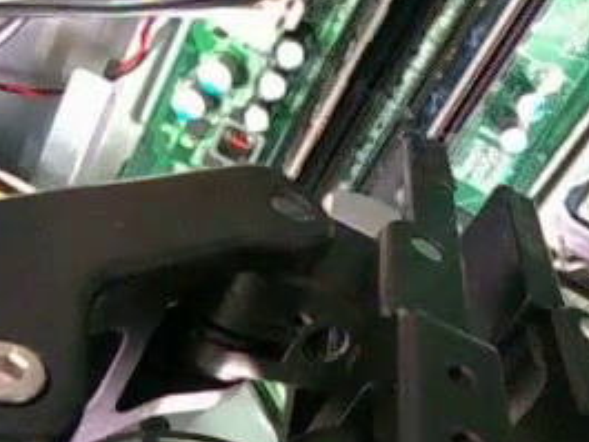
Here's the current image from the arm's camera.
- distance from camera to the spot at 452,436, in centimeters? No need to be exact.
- Approximately 8 centimeters
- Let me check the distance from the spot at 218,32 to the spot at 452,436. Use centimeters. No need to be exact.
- Approximately 15 centimeters
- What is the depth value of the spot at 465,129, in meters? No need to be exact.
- Approximately 0.21 meters
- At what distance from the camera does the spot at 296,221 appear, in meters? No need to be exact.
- Approximately 0.12 meters
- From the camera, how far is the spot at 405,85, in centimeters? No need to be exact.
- Approximately 21 centimeters
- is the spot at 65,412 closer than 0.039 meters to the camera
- No
